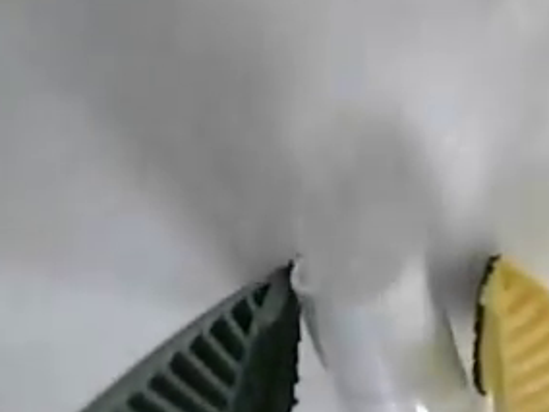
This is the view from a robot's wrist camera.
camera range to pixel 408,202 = 4.8 inches.
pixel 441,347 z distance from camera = 5.0 inches.
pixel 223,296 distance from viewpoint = 5.2 inches.
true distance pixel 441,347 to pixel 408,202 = 0.9 inches.
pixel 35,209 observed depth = 5.1 inches.
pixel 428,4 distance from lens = 4.5 inches.
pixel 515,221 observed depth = 4.9 inches.
